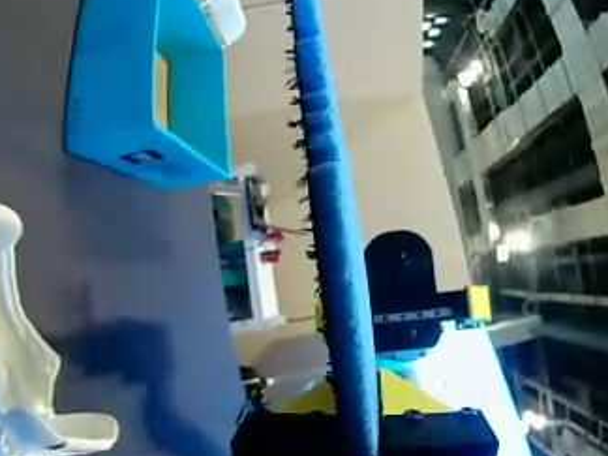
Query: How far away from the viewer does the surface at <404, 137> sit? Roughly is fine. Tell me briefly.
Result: The surface at <404, 137> appears at a camera distance of 105 in.
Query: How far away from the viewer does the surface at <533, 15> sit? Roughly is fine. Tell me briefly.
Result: The surface at <533, 15> appears at a camera distance of 182 in.
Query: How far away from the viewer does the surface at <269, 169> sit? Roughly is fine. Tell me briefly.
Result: The surface at <269, 169> appears at a camera distance of 106 in.
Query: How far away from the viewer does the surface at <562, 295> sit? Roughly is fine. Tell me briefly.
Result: The surface at <562, 295> appears at a camera distance of 203 in.
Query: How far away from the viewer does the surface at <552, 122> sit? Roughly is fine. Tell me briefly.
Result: The surface at <552, 122> appears at a camera distance of 189 in.
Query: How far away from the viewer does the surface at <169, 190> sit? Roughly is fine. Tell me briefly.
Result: The surface at <169, 190> appears at a camera distance of 32 in.
